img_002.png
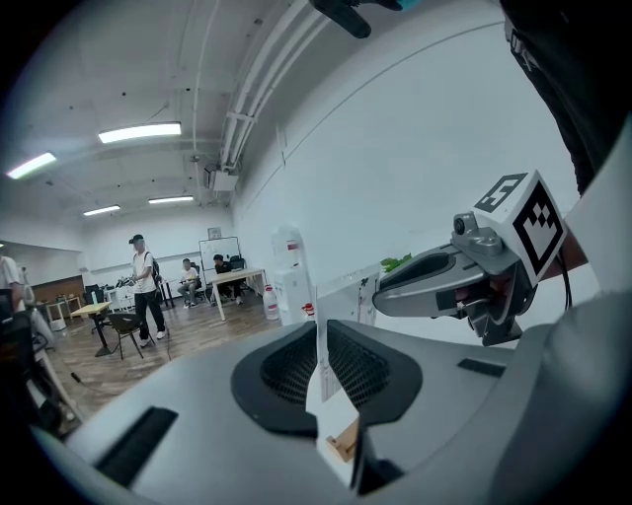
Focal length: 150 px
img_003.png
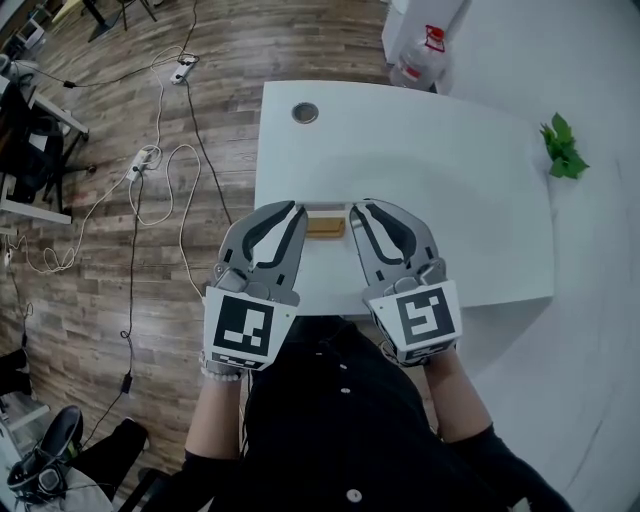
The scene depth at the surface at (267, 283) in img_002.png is 8.3 ft.
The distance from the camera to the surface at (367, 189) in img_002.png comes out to 2.9 ft.
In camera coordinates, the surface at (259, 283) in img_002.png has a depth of 9.5 ft.
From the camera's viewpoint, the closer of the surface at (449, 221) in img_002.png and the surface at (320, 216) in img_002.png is the surface at (449, 221) in img_002.png.
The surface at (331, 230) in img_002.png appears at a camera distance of 3.9 ft.
